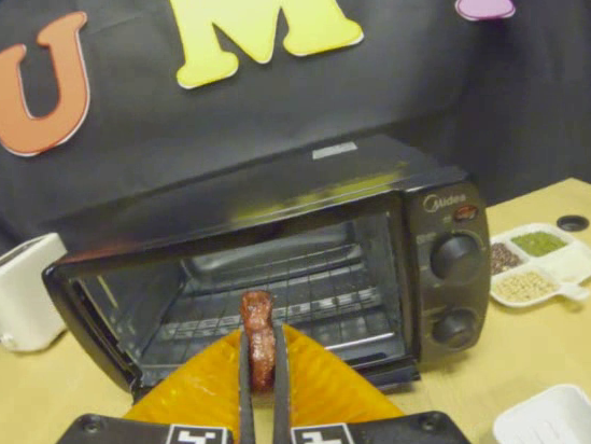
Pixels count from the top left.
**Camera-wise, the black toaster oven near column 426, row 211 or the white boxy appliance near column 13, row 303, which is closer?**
black toaster oven

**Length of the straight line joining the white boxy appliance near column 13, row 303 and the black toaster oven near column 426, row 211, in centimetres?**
53.8

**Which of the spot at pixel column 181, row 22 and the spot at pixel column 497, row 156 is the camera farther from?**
spot at pixel column 497, row 156

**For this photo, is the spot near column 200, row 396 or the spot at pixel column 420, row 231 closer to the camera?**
spot near column 200, row 396

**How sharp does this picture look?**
Somewhat soft and grainy

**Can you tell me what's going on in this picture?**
A gripper with orange fingers holds a reddish-brown, sausage-like item in front of an open black toaster oven on a wooden table, with a divided white dish of seasonings to the right and large colorful letters on the dark backdrop.

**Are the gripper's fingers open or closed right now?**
Closed around an object

